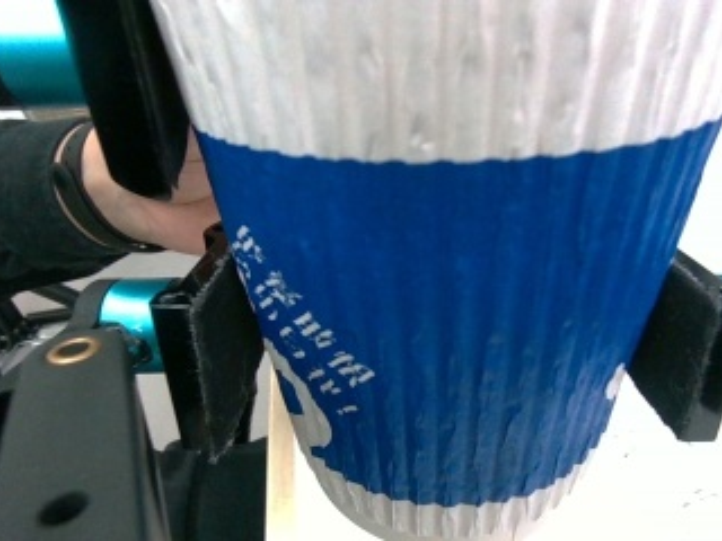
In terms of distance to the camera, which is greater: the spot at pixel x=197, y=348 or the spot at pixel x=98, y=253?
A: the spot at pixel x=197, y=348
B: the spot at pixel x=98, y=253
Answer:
B
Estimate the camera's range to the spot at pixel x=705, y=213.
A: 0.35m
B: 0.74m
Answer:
A
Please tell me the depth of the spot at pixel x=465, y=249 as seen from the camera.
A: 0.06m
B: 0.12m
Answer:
A
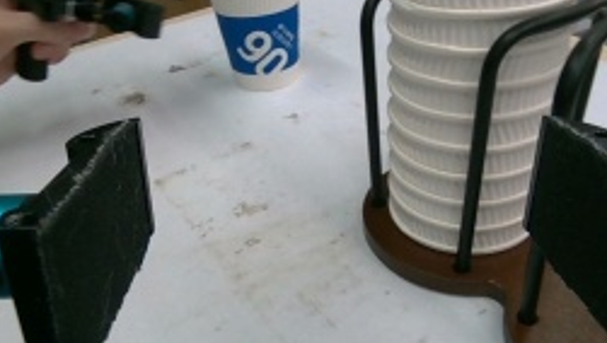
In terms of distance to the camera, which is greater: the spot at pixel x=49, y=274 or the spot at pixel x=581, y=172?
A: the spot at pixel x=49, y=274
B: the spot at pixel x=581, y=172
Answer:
B
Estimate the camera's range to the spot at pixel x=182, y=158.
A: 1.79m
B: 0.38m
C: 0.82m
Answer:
B
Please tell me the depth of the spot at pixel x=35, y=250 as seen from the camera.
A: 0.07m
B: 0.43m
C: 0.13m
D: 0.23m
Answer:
A
